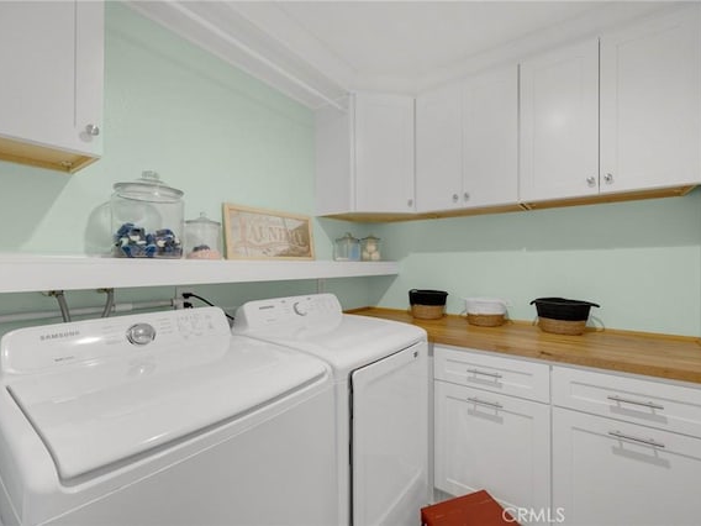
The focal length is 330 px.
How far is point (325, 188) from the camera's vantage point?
2300mm

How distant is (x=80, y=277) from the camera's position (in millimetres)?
1032

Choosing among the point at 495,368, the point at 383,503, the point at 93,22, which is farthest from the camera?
the point at 495,368

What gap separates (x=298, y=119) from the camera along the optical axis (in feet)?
7.31

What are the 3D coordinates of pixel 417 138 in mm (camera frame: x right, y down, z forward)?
(459, -837, 2198)

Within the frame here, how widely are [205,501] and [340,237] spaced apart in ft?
6.39

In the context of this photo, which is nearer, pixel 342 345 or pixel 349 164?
pixel 342 345

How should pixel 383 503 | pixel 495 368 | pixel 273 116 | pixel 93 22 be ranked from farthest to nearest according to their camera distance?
pixel 273 116 → pixel 495 368 → pixel 383 503 → pixel 93 22

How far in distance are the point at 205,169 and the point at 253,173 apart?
0.29 meters

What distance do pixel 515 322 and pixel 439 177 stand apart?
106 centimetres

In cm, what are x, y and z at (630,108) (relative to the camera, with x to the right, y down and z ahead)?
(133, -73, 149)

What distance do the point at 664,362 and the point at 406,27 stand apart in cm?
198

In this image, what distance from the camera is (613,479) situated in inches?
50.5

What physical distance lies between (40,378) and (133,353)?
0.22 m

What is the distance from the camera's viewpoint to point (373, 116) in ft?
7.19

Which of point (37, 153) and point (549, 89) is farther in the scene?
point (549, 89)

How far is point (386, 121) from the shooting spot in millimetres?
2200

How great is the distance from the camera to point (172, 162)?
5.19 feet

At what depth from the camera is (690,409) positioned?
115 cm

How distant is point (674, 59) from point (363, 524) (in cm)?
234

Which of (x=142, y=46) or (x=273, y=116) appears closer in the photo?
(x=142, y=46)

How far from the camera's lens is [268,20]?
1.63 metres

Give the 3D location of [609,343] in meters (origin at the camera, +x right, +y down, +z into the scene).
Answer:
(1.27, 0.40, 1.55)
